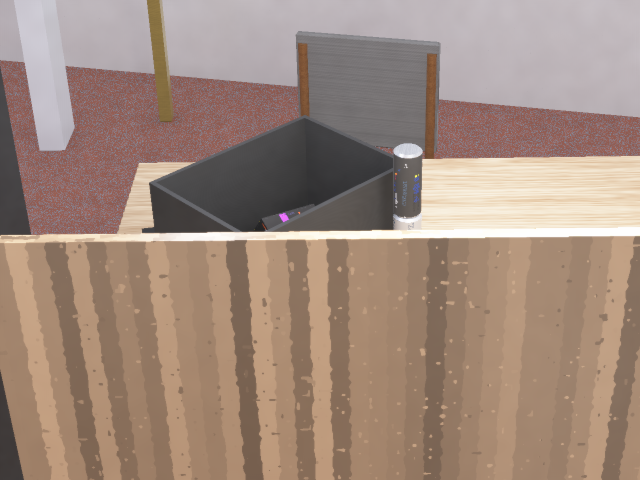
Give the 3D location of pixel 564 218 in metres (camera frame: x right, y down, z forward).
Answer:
(0.518, -0.046, 2.511)

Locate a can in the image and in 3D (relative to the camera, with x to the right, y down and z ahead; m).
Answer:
(407, 180), at (0.159, -0.108, 2.152)

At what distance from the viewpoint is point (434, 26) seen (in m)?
4.820

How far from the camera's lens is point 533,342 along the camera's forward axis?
5.472ft

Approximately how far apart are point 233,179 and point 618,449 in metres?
0.971

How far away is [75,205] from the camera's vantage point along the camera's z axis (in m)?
4.312

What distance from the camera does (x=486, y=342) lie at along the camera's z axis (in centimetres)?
167.0

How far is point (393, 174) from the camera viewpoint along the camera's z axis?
85.45 inches

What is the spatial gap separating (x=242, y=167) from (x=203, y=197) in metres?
0.106

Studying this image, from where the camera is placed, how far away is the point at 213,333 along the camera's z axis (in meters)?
1.671

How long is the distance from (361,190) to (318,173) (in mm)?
302

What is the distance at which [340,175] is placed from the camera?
2.440 metres

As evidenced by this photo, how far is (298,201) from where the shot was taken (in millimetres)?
2541

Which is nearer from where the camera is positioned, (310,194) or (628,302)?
(628,302)

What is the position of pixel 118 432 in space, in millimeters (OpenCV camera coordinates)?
(-301, 288, 1772)

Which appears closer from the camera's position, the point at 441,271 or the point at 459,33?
the point at 441,271

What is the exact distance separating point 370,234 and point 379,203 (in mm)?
674
